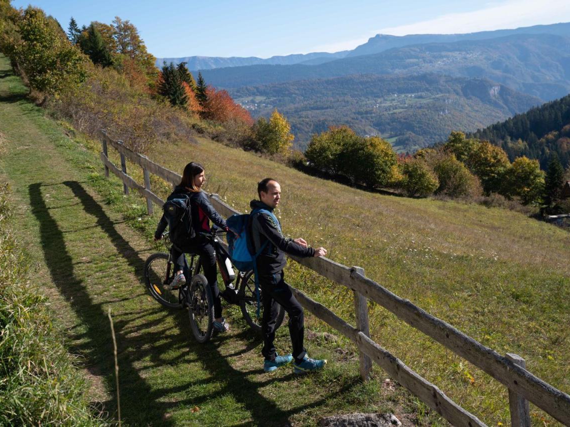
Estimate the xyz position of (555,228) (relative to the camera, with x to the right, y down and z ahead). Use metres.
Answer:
(25.58, 1.44, 42.52)

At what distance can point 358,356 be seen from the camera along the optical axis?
17.4 feet

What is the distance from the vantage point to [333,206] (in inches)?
981

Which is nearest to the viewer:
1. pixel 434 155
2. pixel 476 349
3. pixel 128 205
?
pixel 476 349

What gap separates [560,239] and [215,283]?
3692 cm

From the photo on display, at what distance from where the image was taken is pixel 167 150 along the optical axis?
29025 mm

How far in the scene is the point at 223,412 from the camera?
170 inches

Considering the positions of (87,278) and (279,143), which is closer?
(87,278)

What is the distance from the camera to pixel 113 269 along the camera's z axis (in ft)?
25.8

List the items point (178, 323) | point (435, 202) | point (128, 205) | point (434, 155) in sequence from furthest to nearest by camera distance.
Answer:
point (434, 155) > point (435, 202) > point (128, 205) > point (178, 323)

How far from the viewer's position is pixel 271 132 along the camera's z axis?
58.7 metres

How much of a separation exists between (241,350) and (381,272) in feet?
23.3

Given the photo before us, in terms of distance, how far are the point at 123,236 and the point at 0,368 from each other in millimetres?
5827

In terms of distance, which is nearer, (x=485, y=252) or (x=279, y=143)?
(x=485, y=252)

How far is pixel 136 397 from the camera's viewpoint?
14.9 ft

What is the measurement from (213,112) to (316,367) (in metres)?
61.8

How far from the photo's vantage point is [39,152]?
16.9 meters

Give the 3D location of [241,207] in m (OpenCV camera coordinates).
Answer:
(-1.46, -0.19, 14.80)

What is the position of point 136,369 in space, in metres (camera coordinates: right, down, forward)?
(-1.70, 1.78, 5.06)

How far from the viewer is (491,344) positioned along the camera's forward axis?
8.74 meters

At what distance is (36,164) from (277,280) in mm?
13833

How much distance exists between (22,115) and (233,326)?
925 inches
